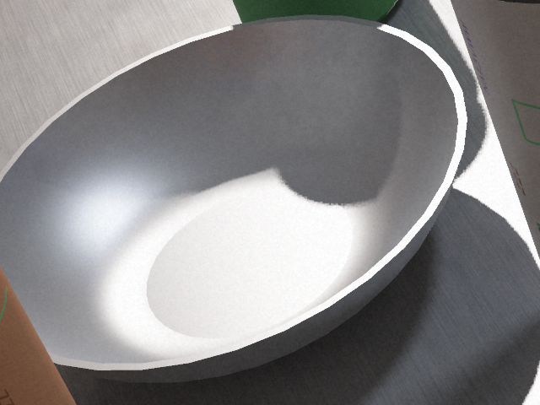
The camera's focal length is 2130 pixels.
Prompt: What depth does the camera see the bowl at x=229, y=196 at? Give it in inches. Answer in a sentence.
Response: It's about 31.1 inches away.

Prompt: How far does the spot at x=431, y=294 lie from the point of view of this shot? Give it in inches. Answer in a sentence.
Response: Its depth is about 28.2 inches.

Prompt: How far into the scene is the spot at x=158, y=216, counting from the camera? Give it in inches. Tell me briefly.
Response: 31.2 inches from the camera.

